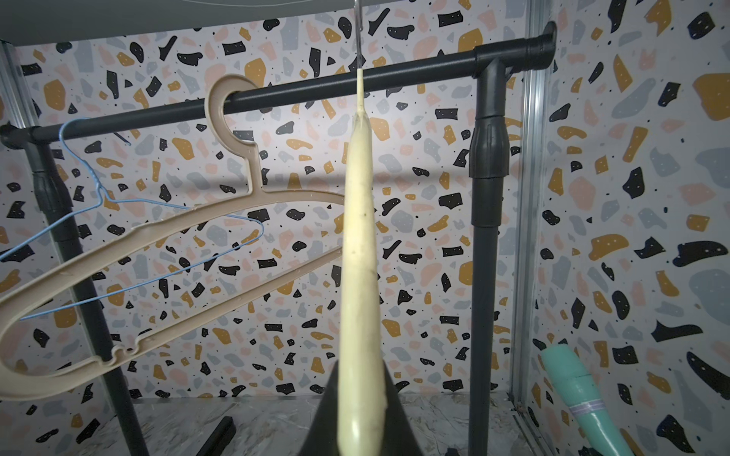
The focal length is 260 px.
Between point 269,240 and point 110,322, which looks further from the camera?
point 110,322

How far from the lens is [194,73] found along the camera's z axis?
614mm

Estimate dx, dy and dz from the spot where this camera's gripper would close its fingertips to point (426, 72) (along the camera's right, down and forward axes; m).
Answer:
(0.058, -0.177, 0.130)

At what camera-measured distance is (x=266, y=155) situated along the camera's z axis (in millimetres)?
649

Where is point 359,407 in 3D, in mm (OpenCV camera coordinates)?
(0, 39, 59)

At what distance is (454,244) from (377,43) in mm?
488

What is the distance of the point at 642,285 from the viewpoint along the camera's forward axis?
39.0 cm

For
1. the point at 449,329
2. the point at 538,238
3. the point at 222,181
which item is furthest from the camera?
the point at 449,329

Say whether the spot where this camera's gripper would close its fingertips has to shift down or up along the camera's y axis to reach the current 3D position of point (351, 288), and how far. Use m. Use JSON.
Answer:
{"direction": "up", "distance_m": 0.034}

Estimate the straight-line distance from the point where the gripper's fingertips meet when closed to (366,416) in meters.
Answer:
0.038

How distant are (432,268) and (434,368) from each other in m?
0.283

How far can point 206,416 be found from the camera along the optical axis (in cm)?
71.3

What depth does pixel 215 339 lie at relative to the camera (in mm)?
758

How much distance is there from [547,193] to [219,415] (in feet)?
3.283

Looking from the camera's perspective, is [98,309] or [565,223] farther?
[565,223]

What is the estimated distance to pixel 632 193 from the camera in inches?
15.76

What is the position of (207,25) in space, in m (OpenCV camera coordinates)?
(-0.354, -0.436, 0.591)

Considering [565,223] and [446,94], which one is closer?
[565,223]

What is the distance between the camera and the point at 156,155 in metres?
0.653

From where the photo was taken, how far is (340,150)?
0.638 meters

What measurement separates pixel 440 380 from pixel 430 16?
877 millimetres

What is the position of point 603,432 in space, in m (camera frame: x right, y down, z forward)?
(0.272, 0.214, 0.284)

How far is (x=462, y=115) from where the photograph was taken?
60.3 cm

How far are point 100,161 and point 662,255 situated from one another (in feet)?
3.794

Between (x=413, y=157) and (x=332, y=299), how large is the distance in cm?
41.4

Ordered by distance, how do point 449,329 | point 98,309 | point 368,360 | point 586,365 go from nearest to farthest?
point 368,360, point 98,309, point 586,365, point 449,329

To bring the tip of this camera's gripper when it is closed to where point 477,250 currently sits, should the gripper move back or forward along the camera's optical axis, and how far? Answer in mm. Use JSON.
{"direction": "forward", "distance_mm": 160}
